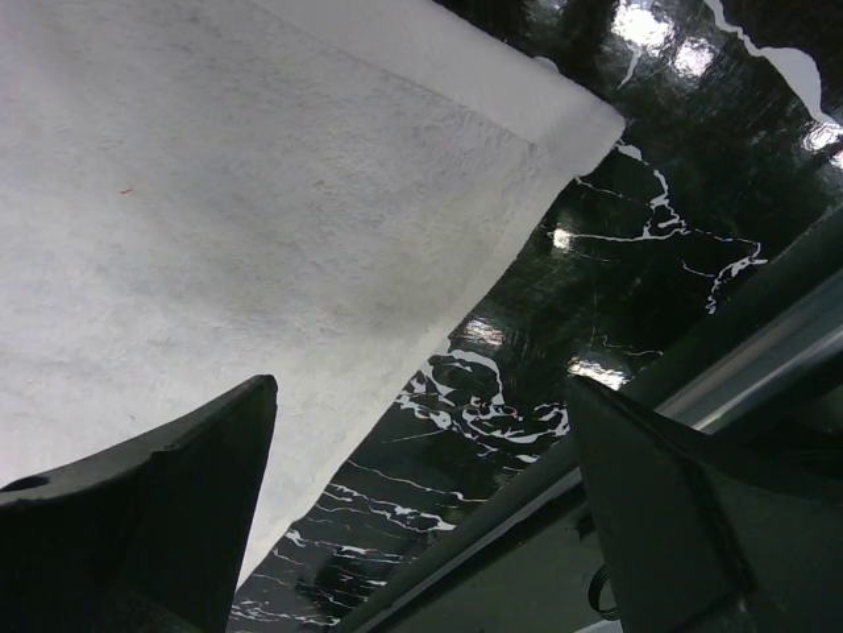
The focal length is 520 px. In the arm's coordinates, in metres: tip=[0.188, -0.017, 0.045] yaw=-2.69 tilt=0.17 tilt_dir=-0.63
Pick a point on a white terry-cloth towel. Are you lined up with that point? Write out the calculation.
White terry-cloth towel: at (279, 187)
Going straight down, the gripper lands at: (430, 305)
Error right in the picture: about -0.043 m
Error up in the picture: about 0.044 m
Picture right, in the arm's axes = (cos(yaw), sin(yaw)) = (cos(-2.69), sin(-2.69)) = (-0.900, -0.436)
Picture up, in the arm's axes = (-sin(yaw), cos(yaw)) = (0.436, -0.900)
Move = error right * picture right + error up * picture up = -0.043 * (-0.900, -0.436) + 0.044 * (0.436, -0.900) = (0.058, -0.021) m
New position = tip + move = (0.188, -0.017) + (0.058, -0.021) = (0.246, -0.038) m
Distance to move = sqrt(0.058^2 + (-0.021)^2) = 0.062 m
Lined up (within 0.02 m)? 0.062 >= 0.02, so no
